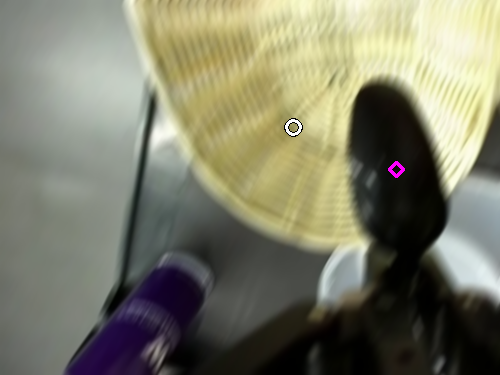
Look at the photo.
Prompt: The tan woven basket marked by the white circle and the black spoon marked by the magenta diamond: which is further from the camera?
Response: The tan woven basket is more distant.

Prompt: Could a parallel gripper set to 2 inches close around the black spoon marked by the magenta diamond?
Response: yes

